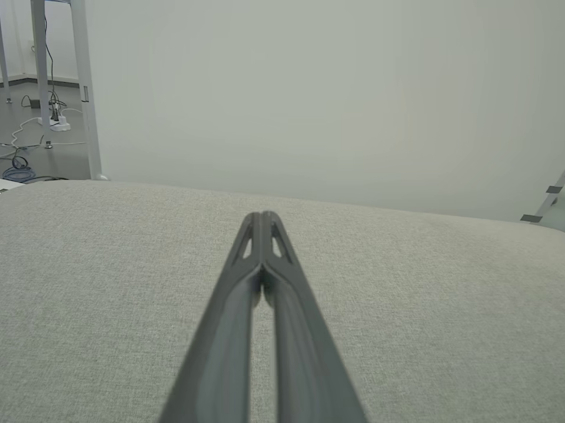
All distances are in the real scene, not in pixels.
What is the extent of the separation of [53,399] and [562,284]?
0.579 m

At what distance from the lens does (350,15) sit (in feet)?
1.810

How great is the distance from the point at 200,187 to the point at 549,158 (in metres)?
0.878

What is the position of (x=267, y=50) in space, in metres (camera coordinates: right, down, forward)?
(-0.030, -0.328, 0.568)

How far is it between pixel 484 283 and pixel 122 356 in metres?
0.399

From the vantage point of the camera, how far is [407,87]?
63.4 centimetres

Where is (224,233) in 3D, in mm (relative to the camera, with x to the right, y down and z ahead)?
(-73, 27, 357)

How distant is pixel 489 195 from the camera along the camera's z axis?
800 mm

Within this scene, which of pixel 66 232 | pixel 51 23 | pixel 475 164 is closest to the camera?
pixel 66 232

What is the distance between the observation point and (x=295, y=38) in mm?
563

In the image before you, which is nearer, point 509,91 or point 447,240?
point 447,240

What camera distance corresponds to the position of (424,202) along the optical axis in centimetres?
79.4

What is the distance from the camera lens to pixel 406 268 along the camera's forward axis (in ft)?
1.199

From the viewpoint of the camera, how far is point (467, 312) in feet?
1.047

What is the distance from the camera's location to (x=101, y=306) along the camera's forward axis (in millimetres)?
236

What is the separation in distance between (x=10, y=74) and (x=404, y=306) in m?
3.248

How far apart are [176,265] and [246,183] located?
0.447 meters

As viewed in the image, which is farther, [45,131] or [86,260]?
[45,131]

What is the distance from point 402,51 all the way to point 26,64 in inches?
123.05

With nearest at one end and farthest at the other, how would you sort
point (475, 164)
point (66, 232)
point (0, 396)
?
point (0, 396) < point (66, 232) < point (475, 164)

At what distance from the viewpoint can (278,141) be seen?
2.202ft

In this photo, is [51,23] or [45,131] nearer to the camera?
[45,131]

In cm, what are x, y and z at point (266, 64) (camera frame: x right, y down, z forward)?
(-3.2, -30.6, 58.1)
